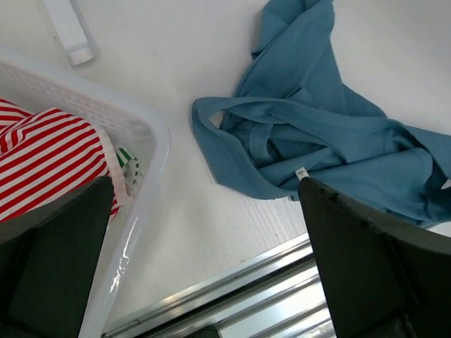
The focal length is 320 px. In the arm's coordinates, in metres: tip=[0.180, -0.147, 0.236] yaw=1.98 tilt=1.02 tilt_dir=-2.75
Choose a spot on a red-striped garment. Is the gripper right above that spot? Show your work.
Red-striped garment: pixel (17, 159)
Spot straight below the gripper: (202, 189)
Gap right in the picture ~ -0.159 m
Gap up in the picture ~ 0.022 m
Picture right, in the arm's axes = (cos(yaw), sin(yaw)) = (cos(1.98), sin(1.98)) = (-0.398, 0.917)
Picture up, in the arm's axes = (-sin(yaw), cos(yaw)) = (-0.917, -0.398)
Move = gap right * picture right + gap up * picture up = -0.159 * (-0.398, 0.917) + 0.022 * (-0.917, -0.398) = (0.043, -0.155) m
Target = tip + move = (0.180, -0.147) + (0.043, -0.155) = (0.223, -0.302) m
Distance to move = sqrt(0.043**2 + (-0.155)**2) = 0.161 m
Lined up (within 0.02 m)? 0.161 >= 0.02, so no
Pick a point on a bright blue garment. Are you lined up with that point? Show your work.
Bright blue garment: pixel (292, 116)
Spot straight below the gripper: (202, 189)
Gap right in the picture ~ 0.093 m
Gap up in the picture ~ 0.077 m
Picture right, in the arm's axes = (cos(yaw), sin(yaw)) = (cos(1.98), sin(1.98)) = (-0.398, 0.917)
Picture up, in the arm's axes = (-sin(yaw), cos(yaw)) = (-0.917, -0.398)
Move = gap right * picture right + gap up * picture up = 0.093 * (-0.398, 0.917) + 0.077 * (-0.917, -0.398) = (-0.108, 0.055) m
Target = tip + move = (0.180, -0.147) + (-0.108, 0.055) = (0.072, -0.092) m
Distance to move = sqrt((-0.108)**2 + 0.055**2) = 0.121 m
Lined up (within 0.02 m)? 0.121 >= 0.02, so no
